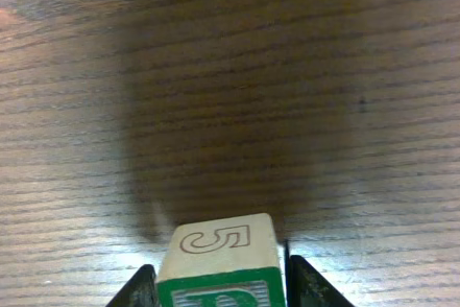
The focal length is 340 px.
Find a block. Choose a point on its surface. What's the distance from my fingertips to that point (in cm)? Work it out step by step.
Where the fingertips would meet: at (213, 291), depth ≈ 9.5 cm
Block: at (220, 289), depth ≈ 8.0 cm
Ahead = object depth − fingertip depth = 8.0 − 9.5 = -1.5 cm
Right of the fingertips ≈ 0.2 cm
Down from the fingertips ≈ -0.6 cm
Total distance = √(ahead² + right² + down²) = √((-1.5)² + 0.2² + (-0.6)²) = 1.6 cm
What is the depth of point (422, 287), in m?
0.109
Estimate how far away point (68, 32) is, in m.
0.097
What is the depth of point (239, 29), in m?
0.093
